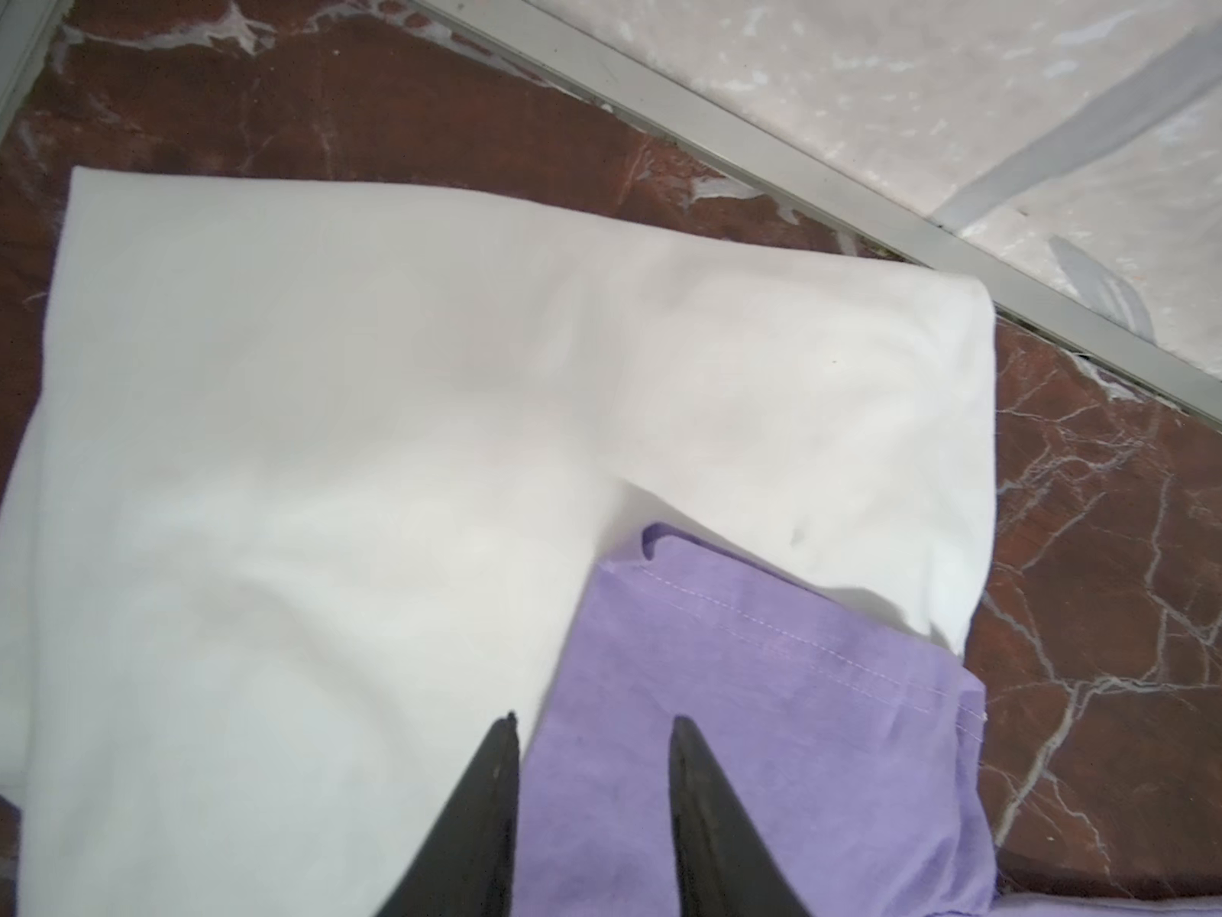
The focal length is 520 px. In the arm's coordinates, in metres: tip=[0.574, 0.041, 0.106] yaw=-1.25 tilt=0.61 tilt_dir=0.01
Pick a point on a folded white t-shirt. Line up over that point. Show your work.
Folded white t-shirt: pixel (379, 439)
Where the gripper would land: (545, 661)
Gap right in the image ≈ -0.049 m
Gap up in the image ≈ 0.061 m
Image right, in the arm's axes = (cos(yaw), sin(yaw)) = (cos(-1.25), sin(-1.25)) = (0.315, -0.949)
Image up, in the arm's axes = (-sin(yaw), cos(yaw)) = (0.949, 0.315)
Move = gap right × image right + gap up × image up = -0.049 × (0.315, -0.949) + 0.061 × (0.949, 0.315) = (0.042, 0.066) m
Target = tip + move = (0.574, 0.041) + (0.042, 0.066) = (0.616, 0.107) m
Length of the move = √(0.042² + 0.066²) = 0.078 m
Already lined up (within 0.02 m)? 0.078 ≥ 0.02, so no
